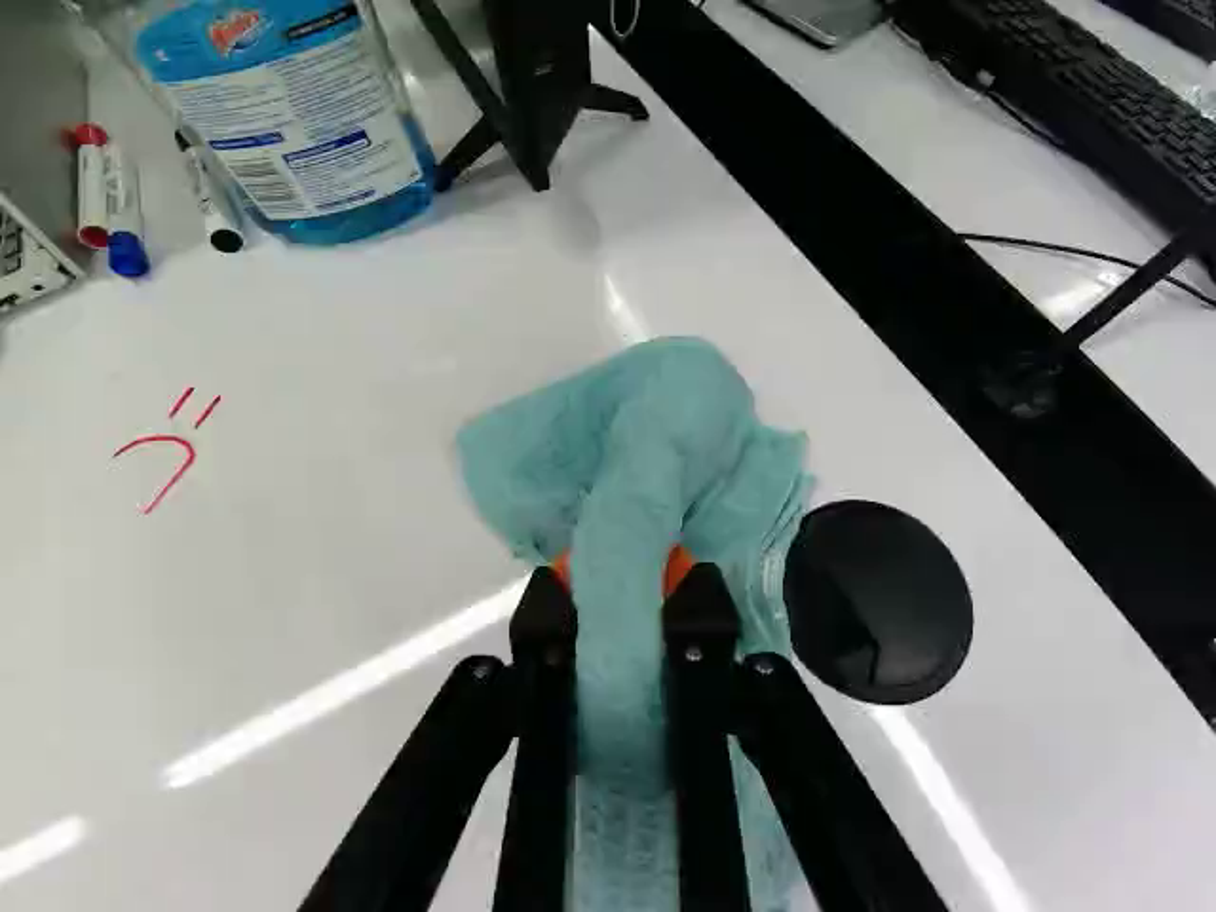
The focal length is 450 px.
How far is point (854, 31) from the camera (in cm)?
33.8
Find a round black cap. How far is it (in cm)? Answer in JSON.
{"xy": [878, 601], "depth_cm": 20.7}
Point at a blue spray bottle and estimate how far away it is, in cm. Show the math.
Position in the image: (295, 124)
Endpoints: (204, 147), (391, 72)
Apparent size = √((391 - 204)² + (147 - 72)²) = 201 px
Physical size ≈ 10.0 cm
Depth = focal length × physical size / apparent size = 450 × 10.0 / 201 = 22.4 cm
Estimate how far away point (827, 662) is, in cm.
19.9
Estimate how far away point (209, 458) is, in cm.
23.4
